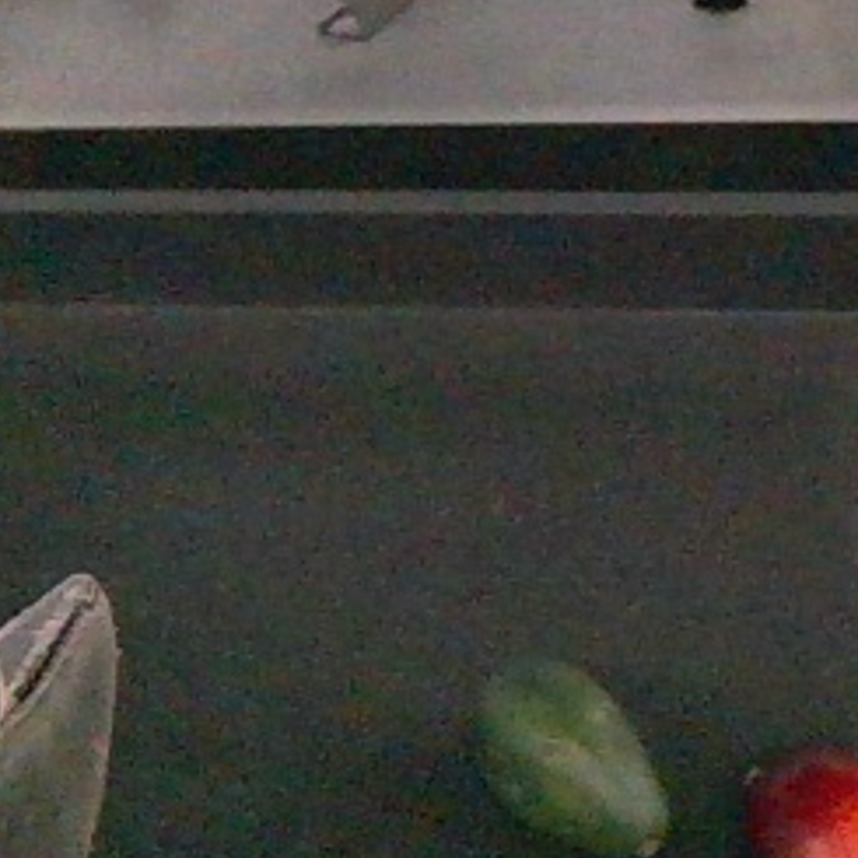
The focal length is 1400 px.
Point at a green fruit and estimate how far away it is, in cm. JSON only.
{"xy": [572, 761], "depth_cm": 52.9}
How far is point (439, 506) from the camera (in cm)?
71.2
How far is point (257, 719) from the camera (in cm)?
59.4
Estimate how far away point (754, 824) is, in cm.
52.3
